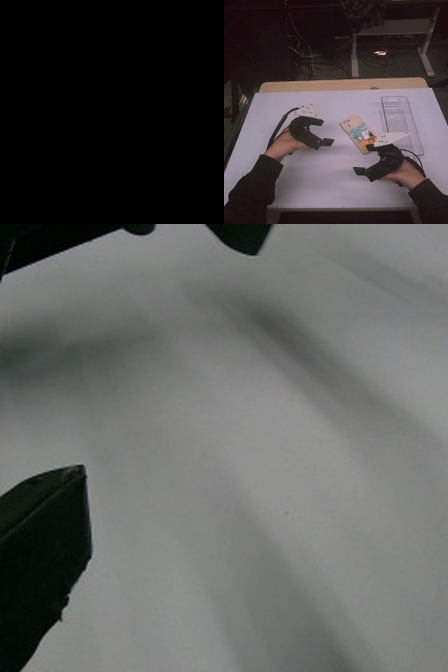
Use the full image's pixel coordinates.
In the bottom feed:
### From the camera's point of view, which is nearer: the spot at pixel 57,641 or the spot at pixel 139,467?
Pretty sure it's the spot at pixel 57,641.

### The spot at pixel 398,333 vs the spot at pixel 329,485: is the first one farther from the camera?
yes

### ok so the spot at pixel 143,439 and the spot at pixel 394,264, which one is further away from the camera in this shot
The spot at pixel 394,264, it's more distant.

